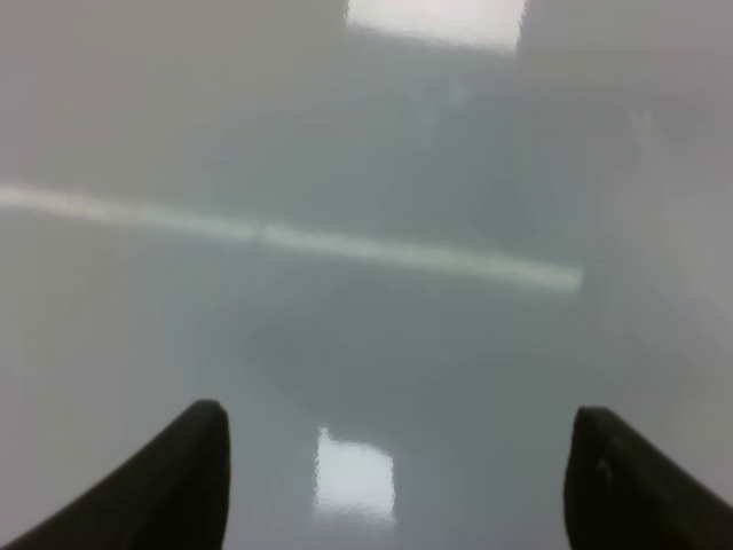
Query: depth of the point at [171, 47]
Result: That's 23.1 cm.
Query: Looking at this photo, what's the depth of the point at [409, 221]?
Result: The camera is 22.7 cm from the point at [409, 221].
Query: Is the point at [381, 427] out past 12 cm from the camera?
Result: yep
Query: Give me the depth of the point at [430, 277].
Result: I'd estimate 22.8 cm.
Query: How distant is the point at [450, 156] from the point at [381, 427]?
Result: I'd say 9.2 cm.
